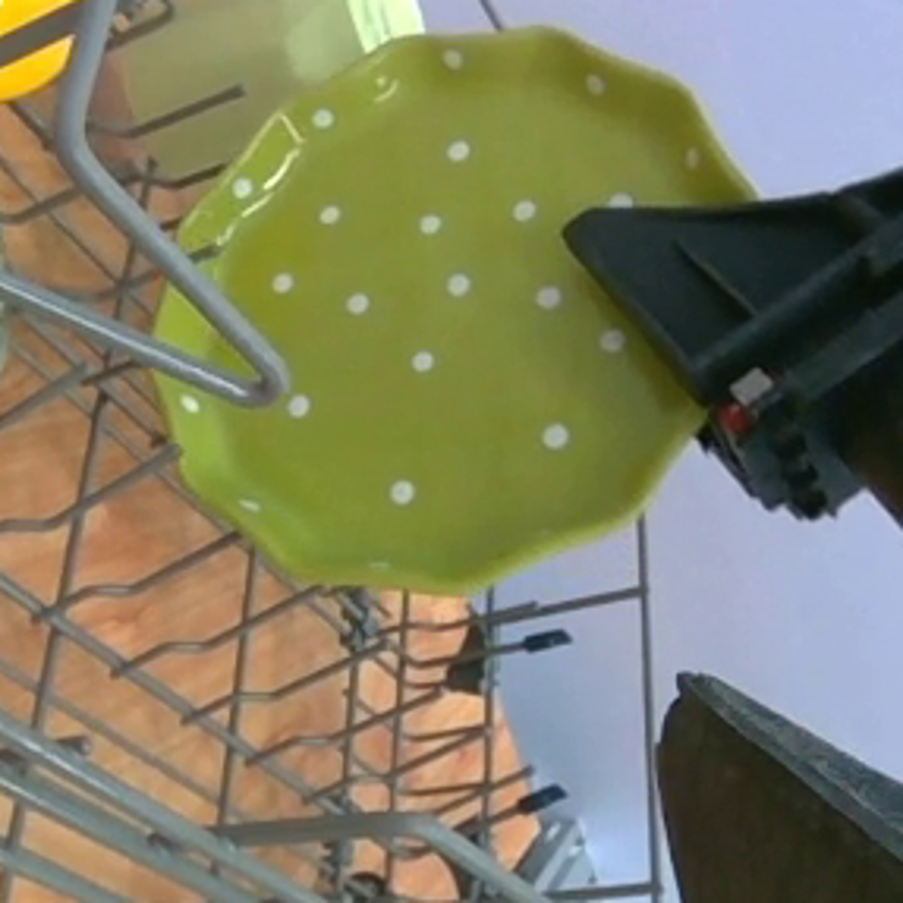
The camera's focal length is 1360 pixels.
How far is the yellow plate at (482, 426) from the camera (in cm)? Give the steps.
Real span ~ 18.5 cm
Edge pixels: (383, 586), (506, 33)
Span in the image = sqrt((506 - 383)**2 + (586 - 33)**2) = 567 px
Distance from the camera = focal length * real span / span in the image = 1360 * 18.5 / 567 = 44.4 cm
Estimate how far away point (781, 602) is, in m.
0.86
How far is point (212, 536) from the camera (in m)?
0.64
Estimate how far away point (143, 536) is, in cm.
59.0
